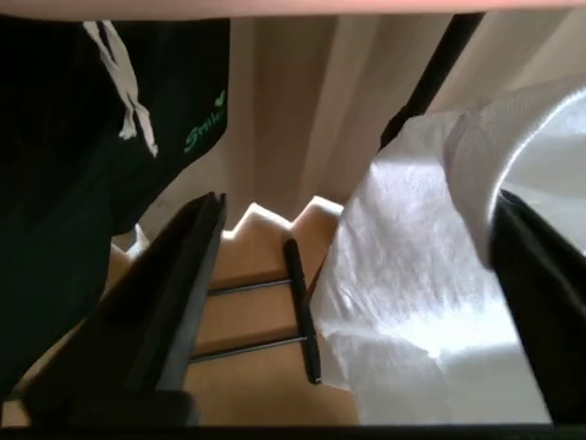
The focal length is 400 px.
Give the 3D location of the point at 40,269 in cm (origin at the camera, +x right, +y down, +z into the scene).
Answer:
(-21.5, 4.2, 34.9)

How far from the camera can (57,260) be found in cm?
36.8

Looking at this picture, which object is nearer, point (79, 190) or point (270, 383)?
point (79, 190)

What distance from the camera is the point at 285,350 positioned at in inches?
42.89

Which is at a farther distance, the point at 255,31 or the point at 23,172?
the point at 255,31

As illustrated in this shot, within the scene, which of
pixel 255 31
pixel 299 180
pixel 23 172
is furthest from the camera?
pixel 299 180

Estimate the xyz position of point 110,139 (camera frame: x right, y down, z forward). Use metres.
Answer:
(-0.150, -0.066, 0.335)

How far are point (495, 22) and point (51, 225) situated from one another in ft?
2.109

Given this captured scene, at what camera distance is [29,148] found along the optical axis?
0.246m

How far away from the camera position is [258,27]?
60.0 cm

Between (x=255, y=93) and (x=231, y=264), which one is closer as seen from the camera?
(x=255, y=93)

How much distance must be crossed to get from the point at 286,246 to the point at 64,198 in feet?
2.989

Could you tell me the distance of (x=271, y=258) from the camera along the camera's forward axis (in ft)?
3.909

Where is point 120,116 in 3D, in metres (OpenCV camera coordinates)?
(-0.139, -0.084, 0.328)

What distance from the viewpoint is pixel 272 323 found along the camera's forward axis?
1112 millimetres

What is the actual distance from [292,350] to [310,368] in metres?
0.070

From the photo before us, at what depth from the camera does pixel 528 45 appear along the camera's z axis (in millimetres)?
610

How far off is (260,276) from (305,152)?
435 millimetres

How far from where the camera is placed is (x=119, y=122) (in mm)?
331

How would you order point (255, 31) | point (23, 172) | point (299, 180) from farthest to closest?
point (299, 180), point (255, 31), point (23, 172)

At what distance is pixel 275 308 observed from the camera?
113.0cm

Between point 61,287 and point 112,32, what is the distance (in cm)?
26.2
